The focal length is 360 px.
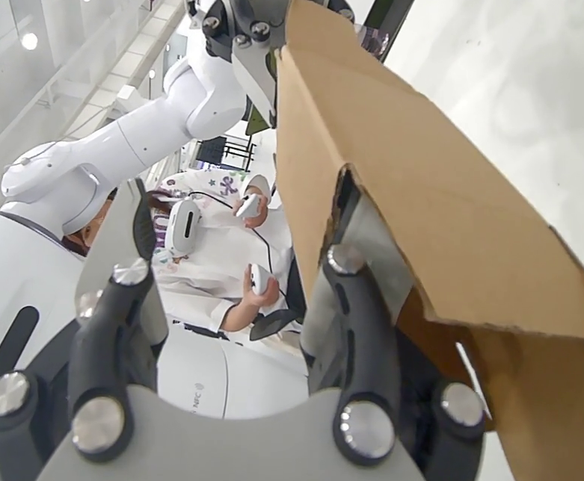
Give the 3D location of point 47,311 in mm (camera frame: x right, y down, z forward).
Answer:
(-264, 79, 376)

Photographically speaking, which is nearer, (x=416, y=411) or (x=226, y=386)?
(x=416, y=411)

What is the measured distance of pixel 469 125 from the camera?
0.350 meters

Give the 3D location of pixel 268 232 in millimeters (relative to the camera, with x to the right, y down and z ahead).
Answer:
(-66, -26, 1001)

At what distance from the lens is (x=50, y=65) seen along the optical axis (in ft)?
14.963

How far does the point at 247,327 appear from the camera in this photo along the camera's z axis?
92.6 centimetres

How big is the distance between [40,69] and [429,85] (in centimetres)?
594.9

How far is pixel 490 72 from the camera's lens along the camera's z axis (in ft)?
1.071

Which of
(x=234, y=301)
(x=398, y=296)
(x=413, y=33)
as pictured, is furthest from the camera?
(x=234, y=301)

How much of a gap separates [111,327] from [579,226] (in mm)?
272

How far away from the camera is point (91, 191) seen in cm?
53.0

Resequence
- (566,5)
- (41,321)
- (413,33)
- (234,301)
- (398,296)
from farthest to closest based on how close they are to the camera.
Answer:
1. (234,301)
2. (413,33)
3. (41,321)
4. (566,5)
5. (398,296)

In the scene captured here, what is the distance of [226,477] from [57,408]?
0.038m

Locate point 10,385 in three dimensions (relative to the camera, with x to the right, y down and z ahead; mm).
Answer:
(-55, 29, 69)

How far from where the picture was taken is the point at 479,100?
340 millimetres

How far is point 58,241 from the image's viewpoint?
47.3cm

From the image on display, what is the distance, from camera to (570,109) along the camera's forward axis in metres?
0.245

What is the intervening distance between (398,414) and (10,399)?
0.073 meters

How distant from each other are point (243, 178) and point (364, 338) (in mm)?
975

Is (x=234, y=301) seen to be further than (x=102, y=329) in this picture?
Yes

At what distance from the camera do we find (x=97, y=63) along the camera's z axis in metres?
5.260

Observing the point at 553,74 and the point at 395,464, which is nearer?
the point at 395,464

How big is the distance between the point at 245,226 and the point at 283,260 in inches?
5.55
